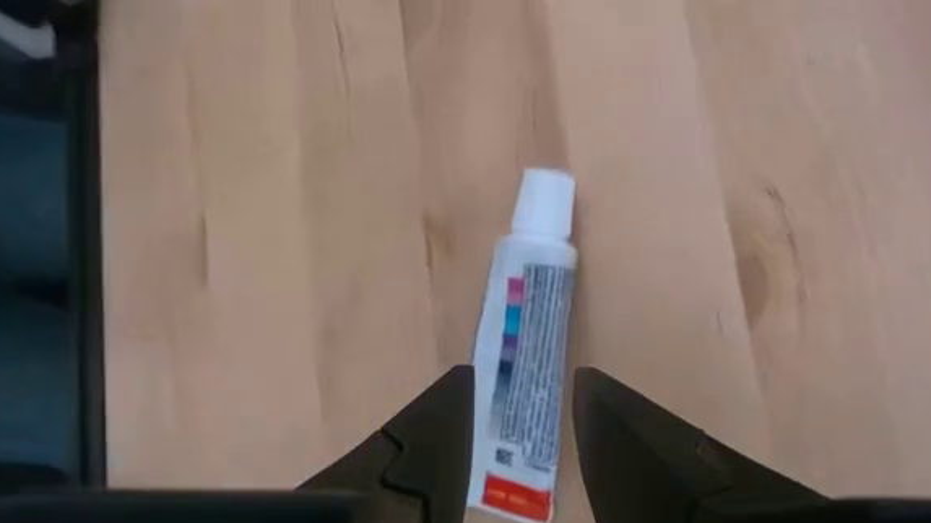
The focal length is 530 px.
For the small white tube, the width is 25 millimetres.
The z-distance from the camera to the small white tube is 148 millimetres.
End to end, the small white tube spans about 101 millimetres.
